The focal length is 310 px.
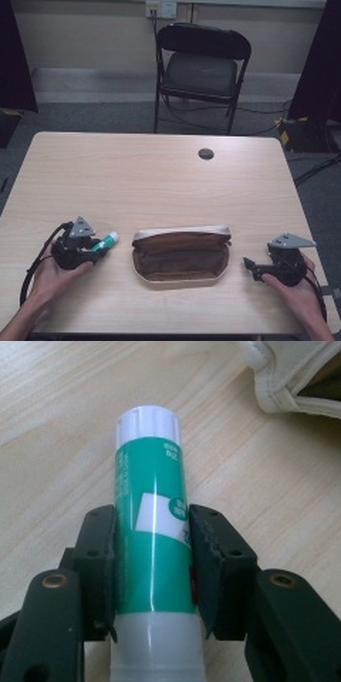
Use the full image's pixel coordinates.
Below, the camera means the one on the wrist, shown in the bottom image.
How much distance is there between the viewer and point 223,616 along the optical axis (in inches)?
3.14

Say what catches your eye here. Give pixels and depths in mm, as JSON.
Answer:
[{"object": "pouch", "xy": [333, 376], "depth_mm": 119}]

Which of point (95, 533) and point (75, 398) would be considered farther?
point (75, 398)

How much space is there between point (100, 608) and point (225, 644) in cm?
3.7

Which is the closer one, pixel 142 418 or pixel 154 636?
pixel 154 636

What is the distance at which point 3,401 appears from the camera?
135 mm

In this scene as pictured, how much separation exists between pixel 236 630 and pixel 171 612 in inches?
0.66

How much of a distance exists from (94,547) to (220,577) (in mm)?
32

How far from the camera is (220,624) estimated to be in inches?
3.16

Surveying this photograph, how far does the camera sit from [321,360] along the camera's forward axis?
0.111m

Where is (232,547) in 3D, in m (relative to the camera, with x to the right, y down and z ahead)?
(0.015, 0.009, 0.080)

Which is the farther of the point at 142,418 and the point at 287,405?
the point at 287,405

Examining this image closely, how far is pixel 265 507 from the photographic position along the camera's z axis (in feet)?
0.429

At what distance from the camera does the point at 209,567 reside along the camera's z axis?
0.271 feet

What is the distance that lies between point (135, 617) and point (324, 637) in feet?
0.141

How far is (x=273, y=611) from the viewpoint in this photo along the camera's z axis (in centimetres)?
6.5

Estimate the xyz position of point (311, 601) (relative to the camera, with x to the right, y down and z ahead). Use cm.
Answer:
(2.8, 1.8, 6.8)

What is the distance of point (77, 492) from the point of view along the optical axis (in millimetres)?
121
